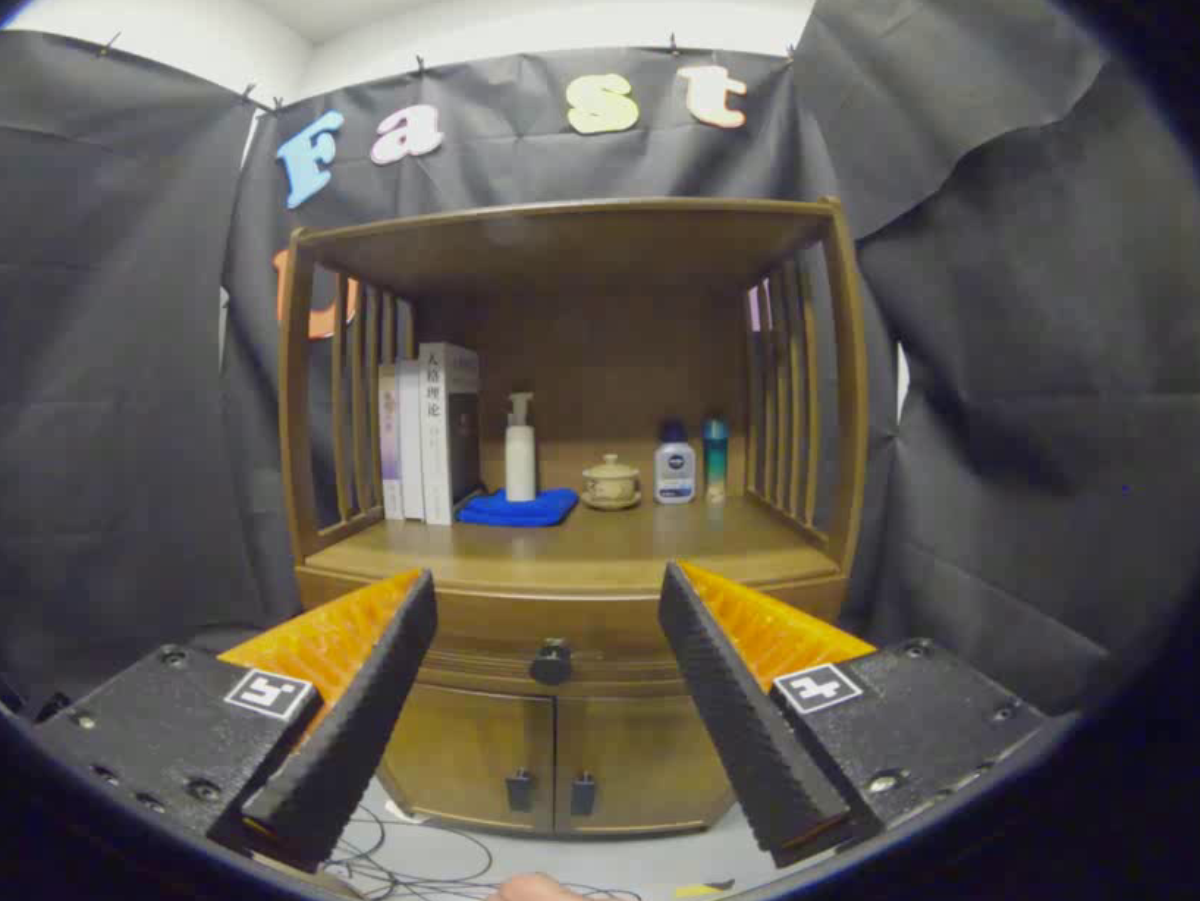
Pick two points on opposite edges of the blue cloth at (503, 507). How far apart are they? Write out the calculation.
Physical size ≈ 14.9 cm
Edges: (459, 507), (572, 507)
Size in the image = 572 − 459 = 113 px
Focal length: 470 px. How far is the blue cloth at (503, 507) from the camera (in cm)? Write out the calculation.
Depth = focal length × physical size ÷ size in the image = 470 × 14.9 ÷ 113 = 62.0 cm
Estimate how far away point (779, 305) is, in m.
0.524
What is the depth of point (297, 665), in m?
0.075
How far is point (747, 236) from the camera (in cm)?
44.1
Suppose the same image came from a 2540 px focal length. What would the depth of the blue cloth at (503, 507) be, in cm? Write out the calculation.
Depth = focal length × physical size ÷ size in the image = 2540 × 14.9 ÷ 113 = 334.9 cm
